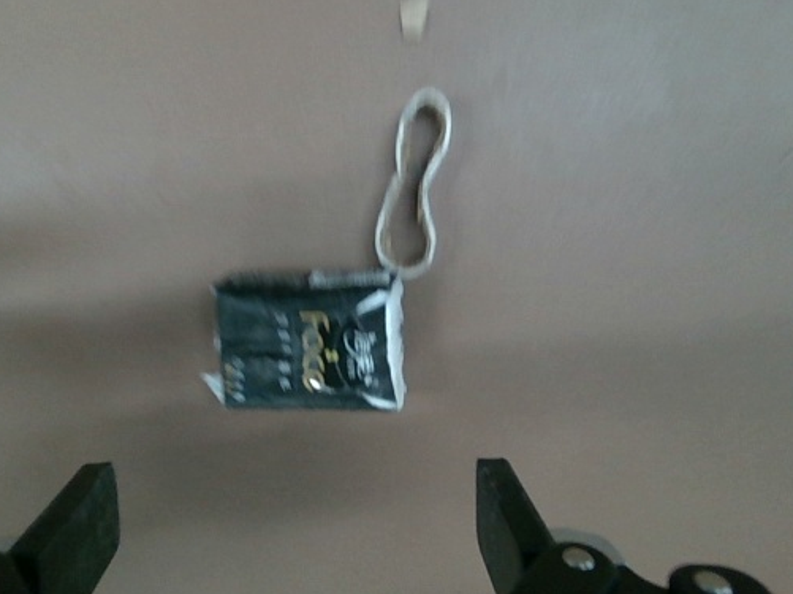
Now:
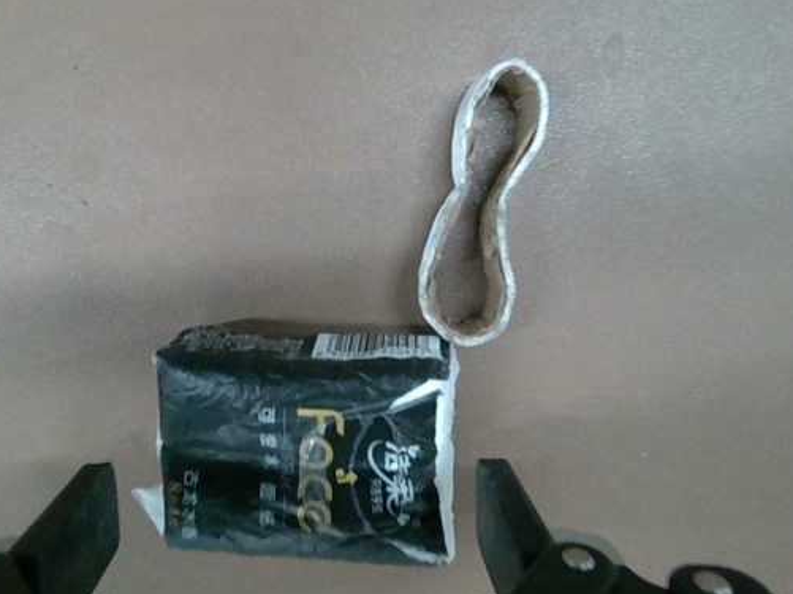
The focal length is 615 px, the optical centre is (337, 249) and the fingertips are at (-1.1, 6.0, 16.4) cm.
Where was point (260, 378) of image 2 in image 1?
[277, 297]
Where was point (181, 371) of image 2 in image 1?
[230, 297]
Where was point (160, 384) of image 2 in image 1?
[218, 305]
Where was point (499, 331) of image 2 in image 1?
[427, 266]
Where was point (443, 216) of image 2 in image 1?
[390, 193]
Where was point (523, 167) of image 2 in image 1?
[436, 160]
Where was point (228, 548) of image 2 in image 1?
[264, 405]
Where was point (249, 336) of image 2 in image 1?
[270, 274]
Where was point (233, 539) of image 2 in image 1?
[266, 398]
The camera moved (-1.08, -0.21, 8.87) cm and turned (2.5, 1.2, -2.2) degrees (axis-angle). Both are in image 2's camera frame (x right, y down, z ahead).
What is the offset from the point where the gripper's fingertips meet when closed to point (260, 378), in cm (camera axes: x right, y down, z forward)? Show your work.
Match in image 1: (277, 297)
Lens distortion: small
Without the rotation = (277, 297) rotated by (-2.5, -1.2, 2.2) degrees = (261, 322)
Disparity in y = 322 - 378 = -56 px
Pixels from centre = 322 - 249 = 73 px
Depth = (focal length * move down - pixels from centre * move ahead) / disparity = (615 * (-0.21) - 73 * 8.87) / (-56) = (-129.15 - 647.51) / (-56) = -776.66 / (-56) = 13.9 cm
Right of the camera = (x - centre x) * depth / focal length = (260 - 337) * 13.9 / 615 = -1.7 cm
Down from the camera = (y - centre y) * depth / focal length = (378 - 249) * 13.9 / 615 = 2.9 cm
From the fingertips = (right, down, depth) - fingertips = (-1.7, 2.9, 13.9) - (-1.1, 6.0, 16.4) = (-0.6, -3.1, -2.5) cm
If I closed now, would that point be between the fingertips? no
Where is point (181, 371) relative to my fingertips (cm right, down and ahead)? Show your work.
Match in image 1: (230, 297)
Lens distortion: small
Without the rotation = (230, 297) rotated by (-2.5, -1.2, 2.2) degrees = (214, 320)
Disparity in y = 320 - 371 = -51 px
Pixels from centre = 320 - 249 = 71 px
Depth = (focal length * move down - pixels from centre * move ahead) / disparity = (615 * (-0.21) - 71 * 8.87) / (-51) = (-129.15 - 629.77) / (-51) = -758.92 / (-51) = 14.9 cm
Right of the camera = (x - centre x) * depth / focal length = (181 - 337) * 14.9 / 615 = -3.8 cm
Down from the camera = (y - centre y) * depth / focal length = (371 - 249) * 14.9 / 615 = 3.0 cm
From the fingertips = (right, down, depth) - fingertips = (-3.8, 3.0, 14.9) - (-1.1, 6.0, 16.4) = (-2.7, -3.0, -1.5) cm
If I closed now, would that point be between the fingertips? no
